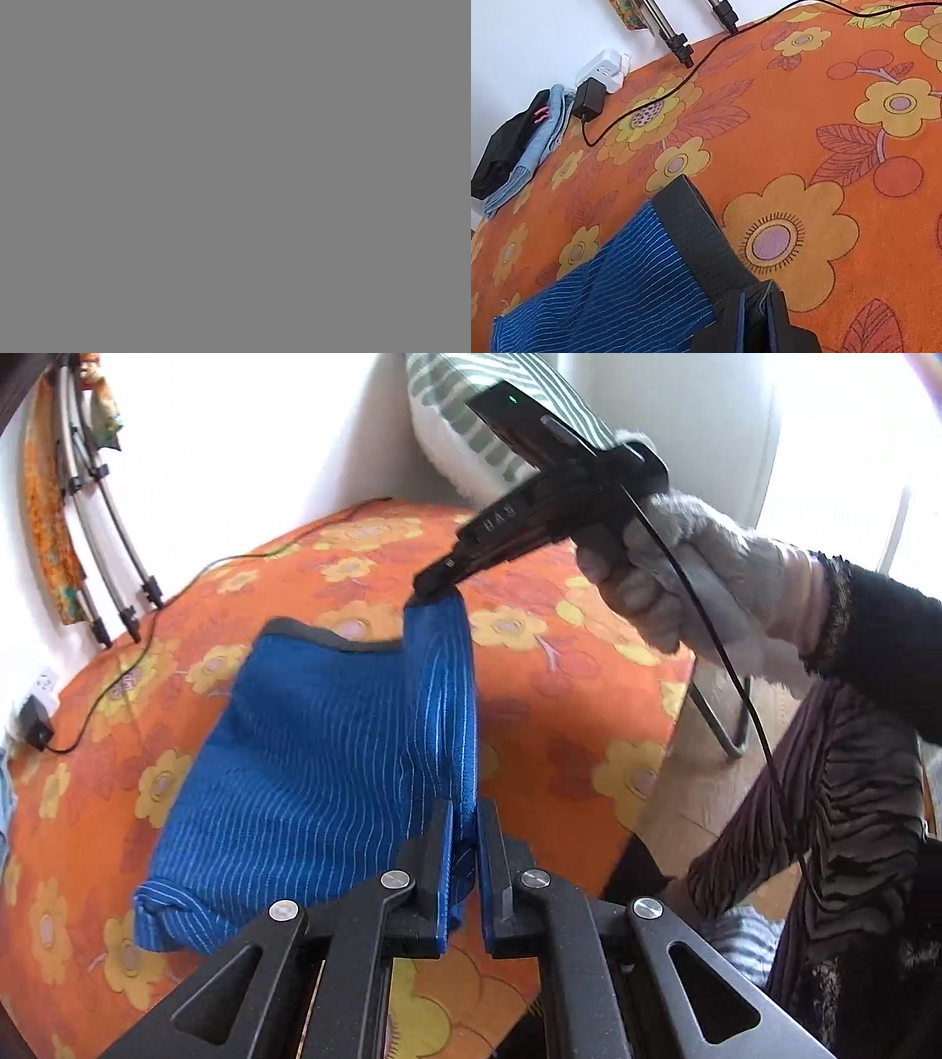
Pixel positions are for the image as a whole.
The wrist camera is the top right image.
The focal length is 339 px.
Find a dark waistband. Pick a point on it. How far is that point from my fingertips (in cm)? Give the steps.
Where the fingertips would meet: pixel (752, 308), depth ≈ 12.9 cm
Dark waistband: pixel (702, 242), depth ≈ 19.1 cm
Ahead = object depth - fingertip depth = 19.1 - 12.9 = 6.2 cm
Right of the fingertips ≈ -2.8 cm
Down from the fingertips ≈ -2.1 cm
Distance = √(ahead² + right² + down²) = √(6.2² + (-2.8)² + (-2.1)²) = 7.1 cm
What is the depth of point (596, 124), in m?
0.485
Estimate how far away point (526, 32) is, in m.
0.490
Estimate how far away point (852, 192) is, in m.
0.203
